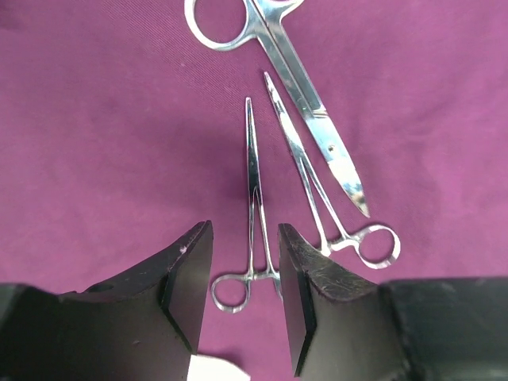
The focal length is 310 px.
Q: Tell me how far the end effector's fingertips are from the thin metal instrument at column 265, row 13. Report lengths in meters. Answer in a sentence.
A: From the end effector fingertips to the thin metal instrument at column 265, row 13 it is 0.09 meters.
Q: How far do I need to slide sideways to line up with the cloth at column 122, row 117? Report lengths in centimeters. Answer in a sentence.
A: Compared with the fingertips, the cloth at column 122, row 117 sits off to the side by 6 centimeters left.
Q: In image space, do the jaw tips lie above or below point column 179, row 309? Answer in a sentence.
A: The jaw tips appear above point column 179, row 309 in the photo.
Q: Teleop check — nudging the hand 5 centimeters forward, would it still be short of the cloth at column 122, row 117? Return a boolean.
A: False
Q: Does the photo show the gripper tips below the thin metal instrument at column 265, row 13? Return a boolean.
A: True.
